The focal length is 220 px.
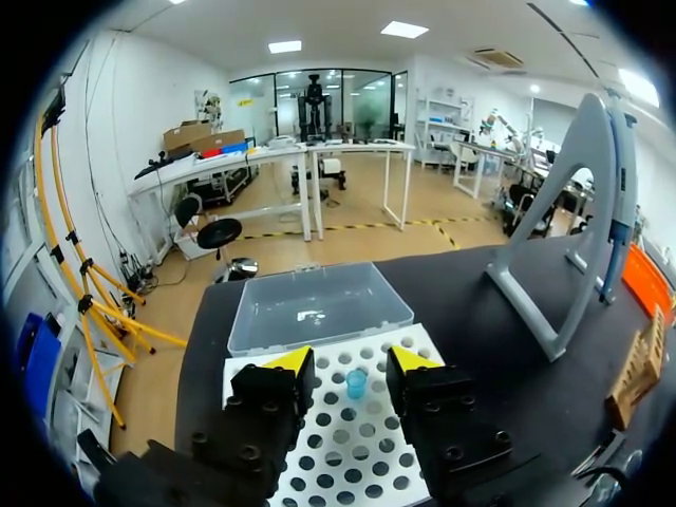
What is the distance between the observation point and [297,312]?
0.213 m

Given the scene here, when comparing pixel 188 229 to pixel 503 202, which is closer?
pixel 188 229

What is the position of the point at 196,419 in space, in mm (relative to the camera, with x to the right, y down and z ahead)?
(-130, 133, 123)

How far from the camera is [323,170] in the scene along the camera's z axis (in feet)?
9.097

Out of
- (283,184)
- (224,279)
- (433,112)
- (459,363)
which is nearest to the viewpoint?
(459,363)

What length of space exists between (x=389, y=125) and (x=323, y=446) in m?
6.188

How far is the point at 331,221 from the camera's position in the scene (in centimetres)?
208.1

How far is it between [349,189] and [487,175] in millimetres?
3459

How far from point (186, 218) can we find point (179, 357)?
82.0 centimetres

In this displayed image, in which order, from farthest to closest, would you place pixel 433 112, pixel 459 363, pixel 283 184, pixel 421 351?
pixel 433 112 → pixel 283 184 → pixel 459 363 → pixel 421 351

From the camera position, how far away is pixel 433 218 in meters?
2.163

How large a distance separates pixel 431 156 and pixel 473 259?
4382 mm

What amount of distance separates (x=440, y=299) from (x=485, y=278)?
9.0 cm

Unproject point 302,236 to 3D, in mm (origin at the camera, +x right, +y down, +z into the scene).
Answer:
(-398, -243, 1866)

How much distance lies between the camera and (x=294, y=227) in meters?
1.994

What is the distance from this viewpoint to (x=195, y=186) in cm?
214.3

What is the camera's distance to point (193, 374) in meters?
0.160

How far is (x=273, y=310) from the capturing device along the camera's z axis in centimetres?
21.4

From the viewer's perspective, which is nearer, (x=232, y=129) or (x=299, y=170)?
(x=299, y=170)

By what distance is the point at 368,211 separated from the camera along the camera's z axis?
2238mm

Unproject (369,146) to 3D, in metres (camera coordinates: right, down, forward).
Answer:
(0.132, -0.804, 1.370)

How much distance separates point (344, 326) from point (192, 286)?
1616mm
